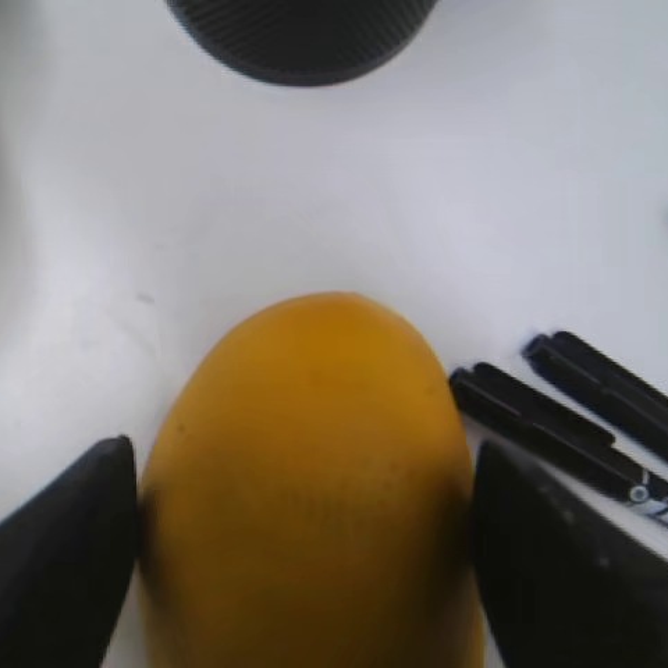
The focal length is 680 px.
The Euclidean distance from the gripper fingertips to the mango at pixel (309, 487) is two centimetres.
